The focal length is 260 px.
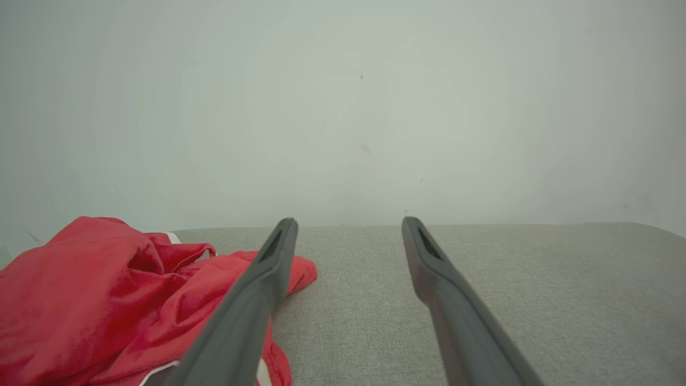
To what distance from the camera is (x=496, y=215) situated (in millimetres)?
738

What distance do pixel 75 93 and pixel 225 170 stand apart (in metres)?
0.329

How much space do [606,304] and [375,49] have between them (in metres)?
0.542

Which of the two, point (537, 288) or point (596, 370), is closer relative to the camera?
point (596, 370)

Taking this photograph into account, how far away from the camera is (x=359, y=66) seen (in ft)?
1.835

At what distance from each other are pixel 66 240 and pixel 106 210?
20.03 inches

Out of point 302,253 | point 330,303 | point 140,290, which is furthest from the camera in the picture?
point 302,253

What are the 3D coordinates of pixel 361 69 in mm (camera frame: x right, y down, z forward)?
(45, -248, 562)

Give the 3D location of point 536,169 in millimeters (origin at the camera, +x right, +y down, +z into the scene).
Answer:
(521, -46, 691)

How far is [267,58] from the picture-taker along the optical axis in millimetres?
536

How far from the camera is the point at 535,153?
672mm

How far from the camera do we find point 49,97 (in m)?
0.512

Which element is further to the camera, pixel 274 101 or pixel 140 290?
pixel 274 101

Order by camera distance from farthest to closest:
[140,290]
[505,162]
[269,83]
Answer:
[505,162], [269,83], [140,290]

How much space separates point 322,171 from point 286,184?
0.090 meters

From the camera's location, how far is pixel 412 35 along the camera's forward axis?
548 millimetres

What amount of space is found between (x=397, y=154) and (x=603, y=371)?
500 millimetres

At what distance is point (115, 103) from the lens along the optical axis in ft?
1.748

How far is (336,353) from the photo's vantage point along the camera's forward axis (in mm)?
213

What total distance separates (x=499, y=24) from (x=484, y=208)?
44.5cm

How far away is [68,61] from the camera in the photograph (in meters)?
0.492

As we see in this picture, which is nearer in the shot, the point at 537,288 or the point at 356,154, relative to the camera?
the point at 537,288

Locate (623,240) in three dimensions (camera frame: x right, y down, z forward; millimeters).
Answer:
(454, 88, 402)
